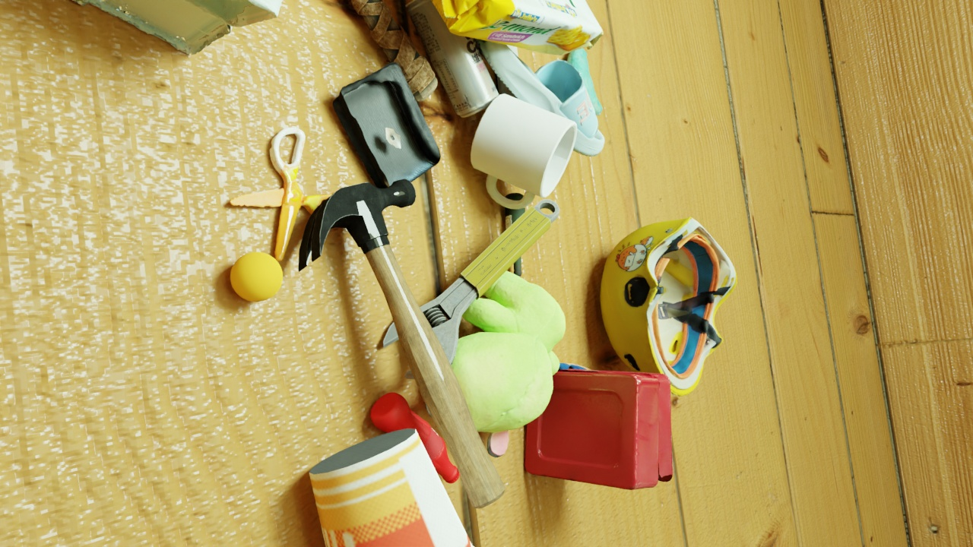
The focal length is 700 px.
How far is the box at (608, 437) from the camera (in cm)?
80.0
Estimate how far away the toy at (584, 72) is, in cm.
101.6
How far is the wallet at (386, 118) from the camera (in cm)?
70.1
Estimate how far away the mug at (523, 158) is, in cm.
80.0
